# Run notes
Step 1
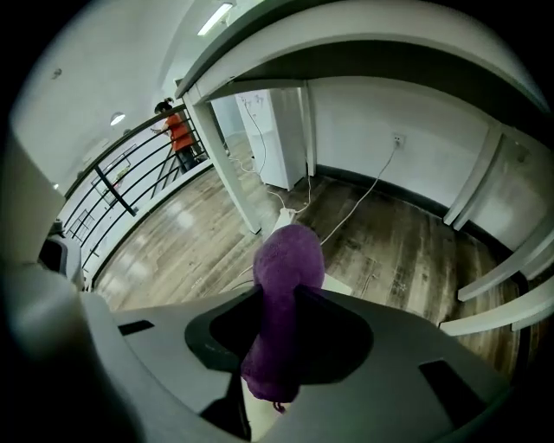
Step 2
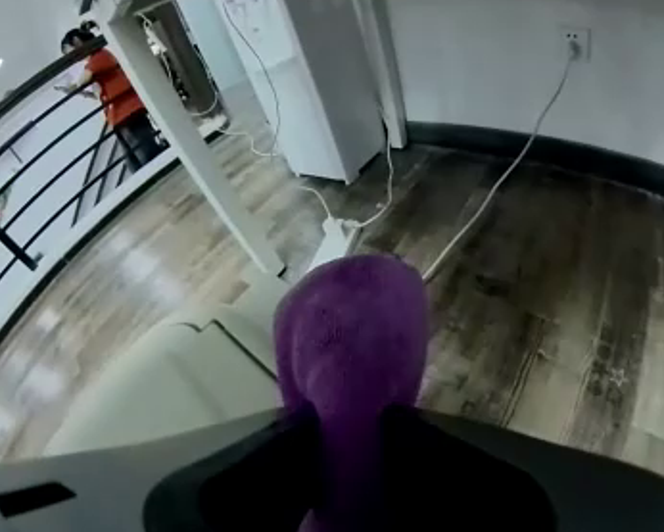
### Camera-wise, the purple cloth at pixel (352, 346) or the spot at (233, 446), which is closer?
the spot at (233, 446)

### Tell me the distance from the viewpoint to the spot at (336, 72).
0.790 m

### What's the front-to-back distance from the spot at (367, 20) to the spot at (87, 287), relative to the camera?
0.441 m

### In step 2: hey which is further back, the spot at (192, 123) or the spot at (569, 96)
the spot at (569, 96)

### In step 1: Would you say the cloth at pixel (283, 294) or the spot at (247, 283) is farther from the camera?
the spot at (247, 283)

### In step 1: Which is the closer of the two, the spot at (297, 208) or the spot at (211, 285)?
the spot at (211, 285)

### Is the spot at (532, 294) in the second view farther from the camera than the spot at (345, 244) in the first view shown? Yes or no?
no

